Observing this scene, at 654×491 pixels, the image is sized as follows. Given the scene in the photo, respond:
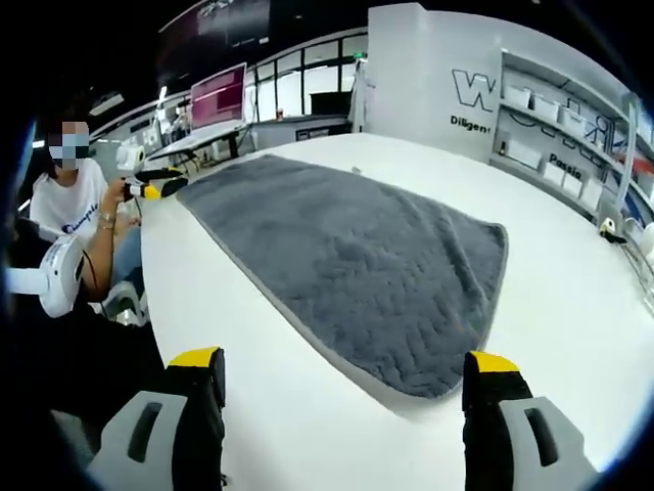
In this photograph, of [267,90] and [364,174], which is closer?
[364,174]

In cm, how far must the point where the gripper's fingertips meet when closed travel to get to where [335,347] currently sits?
4.0

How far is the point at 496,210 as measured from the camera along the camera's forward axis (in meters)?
0.377

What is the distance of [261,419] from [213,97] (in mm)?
949

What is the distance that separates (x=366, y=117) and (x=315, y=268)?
2.868 m

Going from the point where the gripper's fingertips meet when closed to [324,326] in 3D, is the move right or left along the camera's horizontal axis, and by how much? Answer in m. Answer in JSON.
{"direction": "left", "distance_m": 0.023}

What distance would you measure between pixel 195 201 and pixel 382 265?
1.363ft

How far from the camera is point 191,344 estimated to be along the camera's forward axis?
0.153 m

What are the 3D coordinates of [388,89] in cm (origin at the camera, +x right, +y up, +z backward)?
(62.6, 206.7, -206.9)

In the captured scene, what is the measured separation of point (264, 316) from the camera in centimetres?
18.5

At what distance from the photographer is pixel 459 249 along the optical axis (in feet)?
0.832

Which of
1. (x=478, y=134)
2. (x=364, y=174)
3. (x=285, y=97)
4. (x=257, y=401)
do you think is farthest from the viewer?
(x=285, y=97)

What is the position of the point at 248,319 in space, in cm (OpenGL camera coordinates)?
(-8.3, -5.9, -18.1)

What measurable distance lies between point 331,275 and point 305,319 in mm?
58

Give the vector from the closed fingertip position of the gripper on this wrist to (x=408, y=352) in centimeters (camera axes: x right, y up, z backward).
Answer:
(4.4, -2.2, -2.5)

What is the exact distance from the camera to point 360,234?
11.07 inches

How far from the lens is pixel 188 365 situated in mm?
73

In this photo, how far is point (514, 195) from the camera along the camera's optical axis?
47.9 cm

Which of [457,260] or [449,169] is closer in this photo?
[457,260]

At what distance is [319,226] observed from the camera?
11.67 inches

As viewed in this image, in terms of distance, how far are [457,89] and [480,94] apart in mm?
292

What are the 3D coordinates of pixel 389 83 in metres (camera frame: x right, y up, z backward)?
(0.636, 2.137, -2.012)

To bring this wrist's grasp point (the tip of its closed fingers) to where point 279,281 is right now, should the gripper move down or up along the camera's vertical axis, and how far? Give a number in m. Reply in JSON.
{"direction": "up", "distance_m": 0.028}

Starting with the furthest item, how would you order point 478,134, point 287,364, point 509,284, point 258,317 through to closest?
point 478,134 → point 509,284 → point 258,317 → point 287,364

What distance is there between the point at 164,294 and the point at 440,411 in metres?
0.305

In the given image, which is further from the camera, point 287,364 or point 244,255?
point 244,255

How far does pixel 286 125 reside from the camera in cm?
207.1
